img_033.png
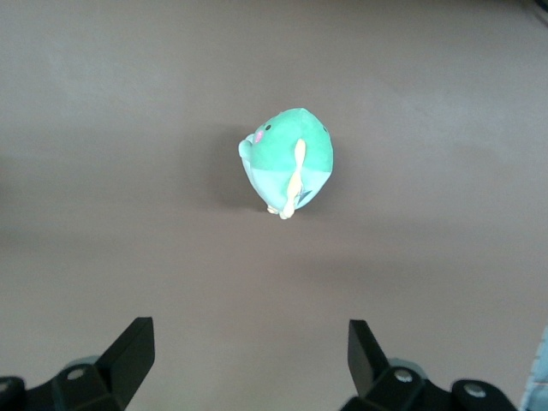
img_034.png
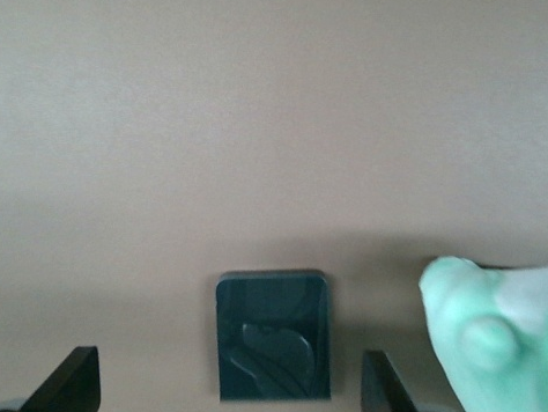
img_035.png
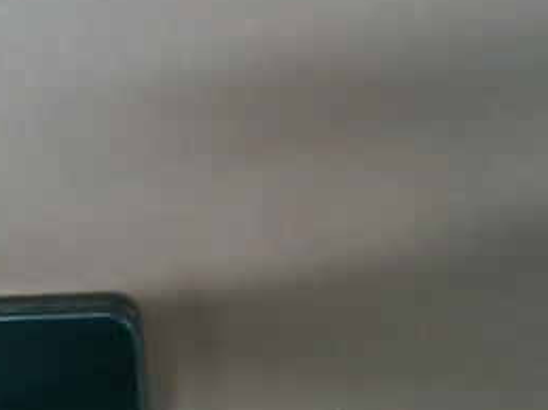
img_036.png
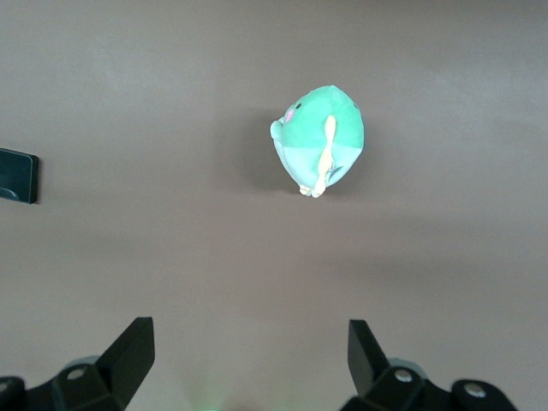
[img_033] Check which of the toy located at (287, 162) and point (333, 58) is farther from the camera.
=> point (333, 58)
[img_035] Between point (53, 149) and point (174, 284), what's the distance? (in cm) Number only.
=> 5.3
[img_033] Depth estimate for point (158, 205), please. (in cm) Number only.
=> 55.0
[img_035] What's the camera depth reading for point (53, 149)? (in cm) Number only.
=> 23.1
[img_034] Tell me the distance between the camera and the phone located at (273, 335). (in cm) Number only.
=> 29.1
